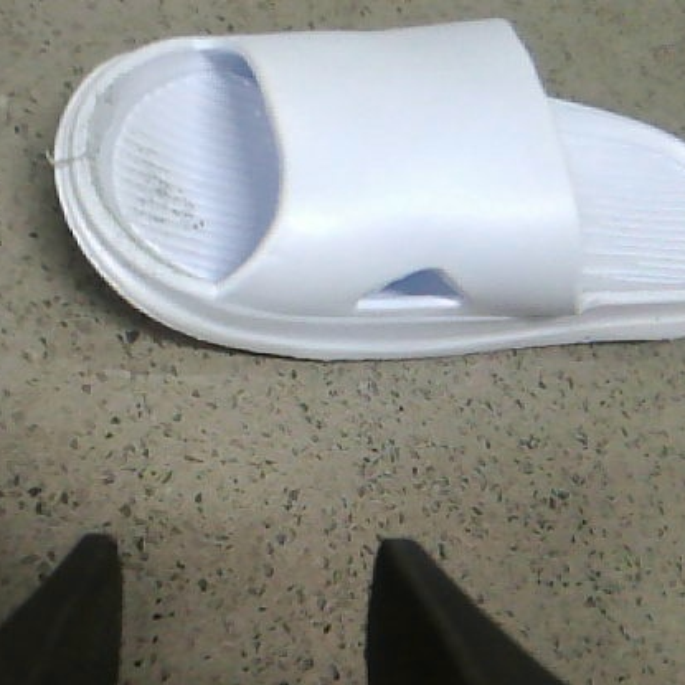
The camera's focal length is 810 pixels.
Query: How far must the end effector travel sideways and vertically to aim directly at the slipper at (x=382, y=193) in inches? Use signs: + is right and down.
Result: [1.3, -1.6]
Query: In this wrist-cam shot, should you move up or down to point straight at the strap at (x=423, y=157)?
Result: up
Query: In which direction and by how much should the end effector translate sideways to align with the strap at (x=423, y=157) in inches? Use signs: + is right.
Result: 1.7
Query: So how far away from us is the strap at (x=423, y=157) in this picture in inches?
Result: 8.0
